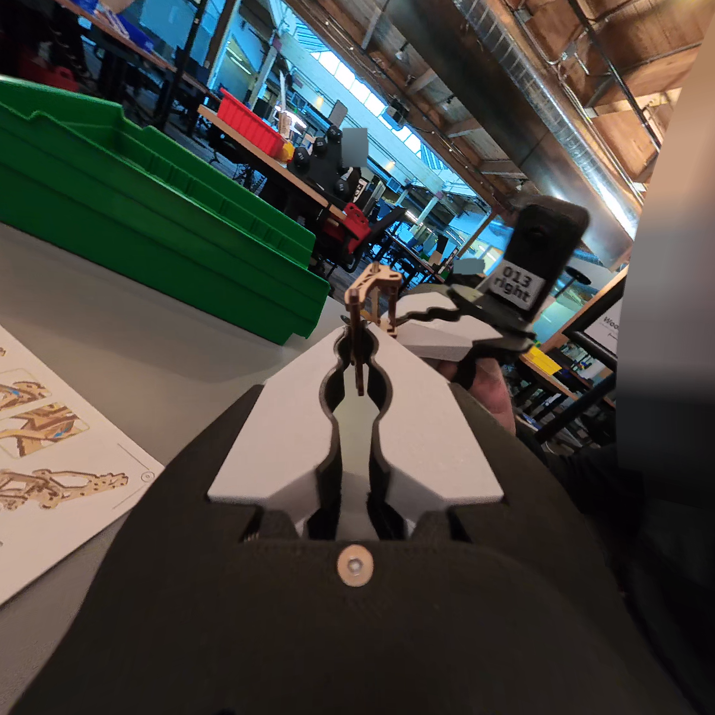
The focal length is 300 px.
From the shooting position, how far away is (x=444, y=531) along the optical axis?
5.7cm

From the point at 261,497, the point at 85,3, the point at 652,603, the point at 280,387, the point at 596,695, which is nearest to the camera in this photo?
the point at 596,695

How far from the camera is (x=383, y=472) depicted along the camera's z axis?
70mm

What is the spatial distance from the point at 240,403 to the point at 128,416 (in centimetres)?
15.6

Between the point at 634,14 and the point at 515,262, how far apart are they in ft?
14.46

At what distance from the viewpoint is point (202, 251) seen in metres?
0.28

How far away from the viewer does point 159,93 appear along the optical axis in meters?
3.54

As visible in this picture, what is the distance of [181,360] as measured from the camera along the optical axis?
25.5 cm

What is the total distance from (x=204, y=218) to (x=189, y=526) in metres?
0.28

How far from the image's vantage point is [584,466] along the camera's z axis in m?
0.37

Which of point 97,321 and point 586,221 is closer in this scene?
point 586,221

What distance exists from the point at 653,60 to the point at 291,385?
4797 mm

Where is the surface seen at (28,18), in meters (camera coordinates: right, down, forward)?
(-2.060, -2.118, 1.876)

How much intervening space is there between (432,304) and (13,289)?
0.29 metres

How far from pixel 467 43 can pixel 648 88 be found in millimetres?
1760

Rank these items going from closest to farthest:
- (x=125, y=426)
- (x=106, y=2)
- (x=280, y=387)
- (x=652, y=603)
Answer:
(x=280, y=387) < (x=125, y=426) < (x=652, y=603) < (x=106, y=2)

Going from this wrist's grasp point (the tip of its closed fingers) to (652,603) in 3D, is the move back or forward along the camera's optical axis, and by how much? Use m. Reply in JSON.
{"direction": "forward", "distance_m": 0.076}

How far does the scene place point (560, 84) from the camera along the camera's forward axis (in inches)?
117.70

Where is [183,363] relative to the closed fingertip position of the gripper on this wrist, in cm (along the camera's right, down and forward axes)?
(-14.7, 2.1, 10.2)

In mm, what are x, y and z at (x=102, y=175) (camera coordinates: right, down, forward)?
(-202, -144, 237)

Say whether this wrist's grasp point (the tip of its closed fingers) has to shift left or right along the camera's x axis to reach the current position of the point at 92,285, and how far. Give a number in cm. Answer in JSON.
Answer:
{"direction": "left", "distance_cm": 22.9}

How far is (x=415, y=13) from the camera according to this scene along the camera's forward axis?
300.1 cm

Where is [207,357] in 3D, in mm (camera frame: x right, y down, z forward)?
(-138, 0, 276)

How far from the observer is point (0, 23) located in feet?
6.06

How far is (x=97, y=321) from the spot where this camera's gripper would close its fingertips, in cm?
21.9

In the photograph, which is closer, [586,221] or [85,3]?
[586,221]

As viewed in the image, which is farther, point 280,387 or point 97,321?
point 97,321
